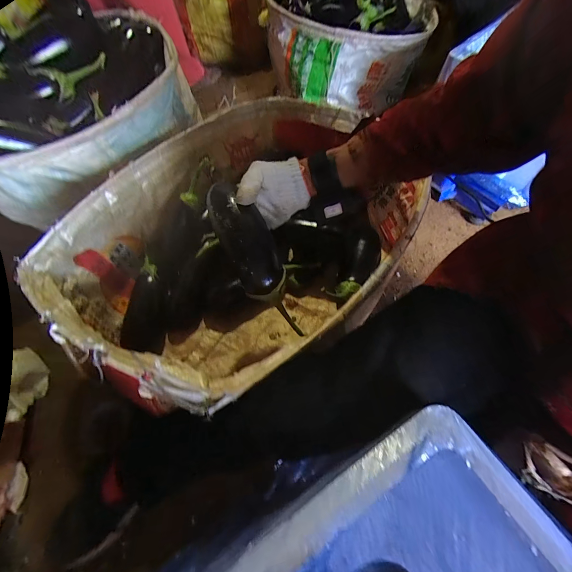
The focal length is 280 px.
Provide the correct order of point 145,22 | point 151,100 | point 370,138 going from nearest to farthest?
point 370,138, point 151,100, point 145,22

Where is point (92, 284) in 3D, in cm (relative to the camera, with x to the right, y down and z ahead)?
(-36.9, -0.3, 54.2)

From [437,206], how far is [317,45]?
58.3cm

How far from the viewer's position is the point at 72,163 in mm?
571

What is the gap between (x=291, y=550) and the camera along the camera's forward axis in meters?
0.202

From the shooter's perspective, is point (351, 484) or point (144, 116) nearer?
point (351, 484)

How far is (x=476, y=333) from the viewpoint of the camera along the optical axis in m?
0.282

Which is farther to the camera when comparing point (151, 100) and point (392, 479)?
point (151, 100)

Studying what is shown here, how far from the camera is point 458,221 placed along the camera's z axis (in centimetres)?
79.1

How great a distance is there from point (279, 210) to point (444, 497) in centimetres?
38.7

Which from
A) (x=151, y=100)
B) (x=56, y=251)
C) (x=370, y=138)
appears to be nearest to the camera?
(x=370, y=138)

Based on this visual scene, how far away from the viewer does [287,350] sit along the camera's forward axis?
33.7 centimetres

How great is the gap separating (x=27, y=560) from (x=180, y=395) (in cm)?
46.9

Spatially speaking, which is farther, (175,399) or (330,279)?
(330,279)

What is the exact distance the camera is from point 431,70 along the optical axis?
0.982 m

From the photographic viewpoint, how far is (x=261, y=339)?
0.612m

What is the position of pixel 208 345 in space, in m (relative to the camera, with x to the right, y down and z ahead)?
(-0.165, 0.127, 0.605)

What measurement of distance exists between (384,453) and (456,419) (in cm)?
6.7

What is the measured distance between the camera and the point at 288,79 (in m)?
0.919

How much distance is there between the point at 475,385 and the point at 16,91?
0.854 m

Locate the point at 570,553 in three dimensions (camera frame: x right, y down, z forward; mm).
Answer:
(193, 182, 193)

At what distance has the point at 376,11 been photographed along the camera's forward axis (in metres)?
0.991

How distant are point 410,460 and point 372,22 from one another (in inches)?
51.17
